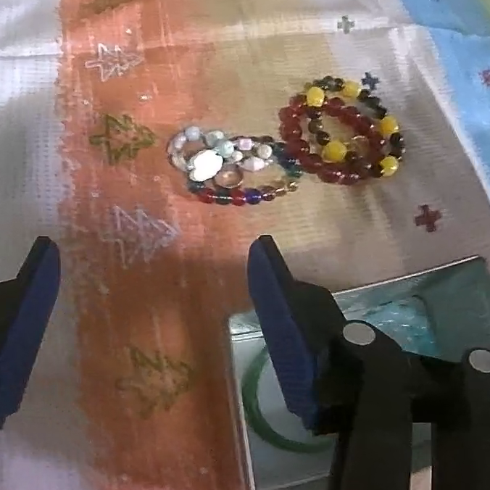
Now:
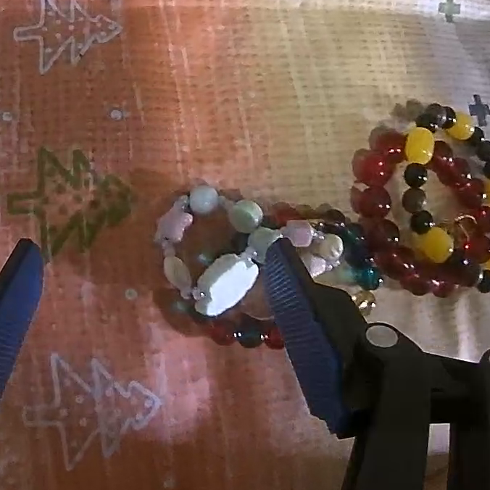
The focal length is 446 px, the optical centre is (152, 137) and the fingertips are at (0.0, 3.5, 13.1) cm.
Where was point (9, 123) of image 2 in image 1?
[88, 105]
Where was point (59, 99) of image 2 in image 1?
[113, 92]
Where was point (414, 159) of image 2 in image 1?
[311, 104]
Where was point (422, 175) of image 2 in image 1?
[318, 112]
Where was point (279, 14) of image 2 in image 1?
[231, 43]
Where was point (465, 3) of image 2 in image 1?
[359, 19]
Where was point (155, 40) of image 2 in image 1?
[162, 62]
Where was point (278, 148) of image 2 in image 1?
[232, 109]
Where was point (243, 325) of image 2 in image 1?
[218, 191]
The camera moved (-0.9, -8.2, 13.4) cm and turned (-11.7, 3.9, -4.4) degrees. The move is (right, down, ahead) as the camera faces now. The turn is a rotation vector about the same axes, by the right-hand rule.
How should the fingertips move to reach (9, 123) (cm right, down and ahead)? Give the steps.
In image 1: (88, 105)
Lens distortion: small
Without the rotation = (88, 105) rotated by (11.7, -3.9, 4.4) degrees = (60, 3)
Shift in y = 3 - 123 = -120 px
Pixels from centre = 3 - 137 = -134 px
Depth = (focal length * move down - pixels from centre * move ahead) / shift = (446 * (-8.2) - (-134) * 13.4) / (-120) = (-3657.2 - (-1795.6)) / (-120) = -1861.6 / (-120) = 15.5 cm
Right of the camera: about -5.2 cm
Down from the camera: about -0.5 cm
From the fingertips = (right, down, depth) - fingertips = (-5.2, -0.5, 15.5) - (0.0, 3.5, 13.1) = (-5.2, -4.0, 2.4) cm
Between the fingers? no
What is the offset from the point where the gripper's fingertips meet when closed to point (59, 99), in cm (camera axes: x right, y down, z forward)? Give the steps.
In image 1: (113, 92)
Lens distortion: small
Without the rotation = (113, 92) rotated by (11.7, -3.9, 4.4) degrees = (87, -8)
Shift in y = -8 - 99 = -107 px
Pixels from centre = -8 - 137 = -145 px
Depth = (focal length * move down - pixels from centre * move ahead) / shift = (446 * (-8.2) - (-145) * 13.4) / (-107) = (-3657.2 - (-1943)) / (-107) = -1714.2 / (-107) = 16.0 cm
Right of the camera = (x - centre x) * depth / focal length = (59 - 152) * 16.0 / 446 = -3.3 cm
Down from the camera = (y - centre y) * depth / focal length = (99 - 137) * 16.0 / 446 = -1.4 cm
From the fingertips = (right, down, depth) - fingertips = (-3.3, -1.4, 16.0) - (0.0, 3.5, 13.1) = (-3.3, -4.9, 2.9) cm
Between the fingers? no
